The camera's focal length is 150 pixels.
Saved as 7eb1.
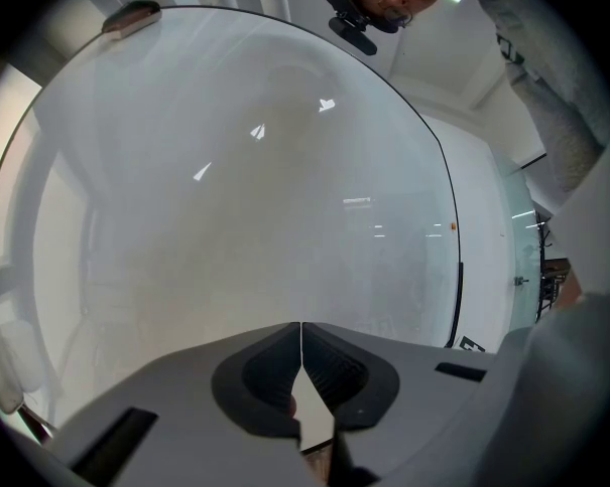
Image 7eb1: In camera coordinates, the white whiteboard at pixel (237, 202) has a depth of 4.8 inches.
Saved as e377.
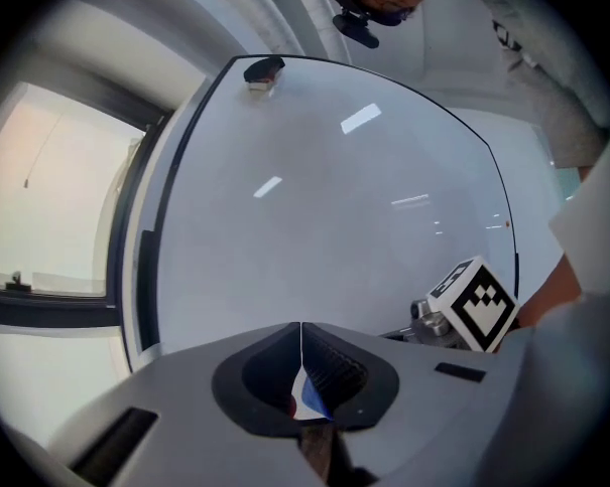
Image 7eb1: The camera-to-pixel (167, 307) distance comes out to 3.6 inches.
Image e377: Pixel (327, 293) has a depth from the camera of 8.0 inches.
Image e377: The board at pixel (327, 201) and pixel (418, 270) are 7.8 inches apart.
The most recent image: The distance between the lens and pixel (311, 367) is 3.4 inches.
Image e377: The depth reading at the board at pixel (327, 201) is 8.8 inches.
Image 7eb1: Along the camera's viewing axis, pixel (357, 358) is 2.2 inches out.
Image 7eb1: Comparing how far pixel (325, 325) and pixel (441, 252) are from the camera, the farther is pixel (441, 252).
